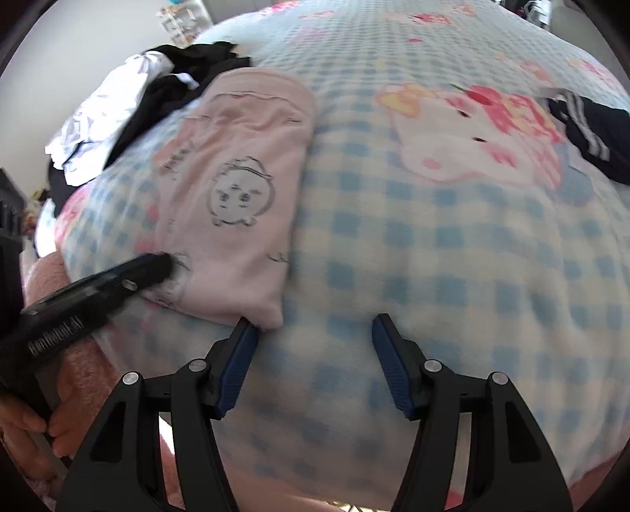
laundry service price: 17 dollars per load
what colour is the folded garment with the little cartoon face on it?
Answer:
it's pink.
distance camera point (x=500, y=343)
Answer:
89 millimetres
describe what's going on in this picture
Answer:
a black gripper is over a bed with a checked cartoon-print cover, with a folded garment and other clothes lying on it.
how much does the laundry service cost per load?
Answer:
17 dollars
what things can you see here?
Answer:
there's a checked bed cover, a folded printed garment, some black and white clothes, a hand and black gripper parts.
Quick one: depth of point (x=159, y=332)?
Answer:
121 millimetres
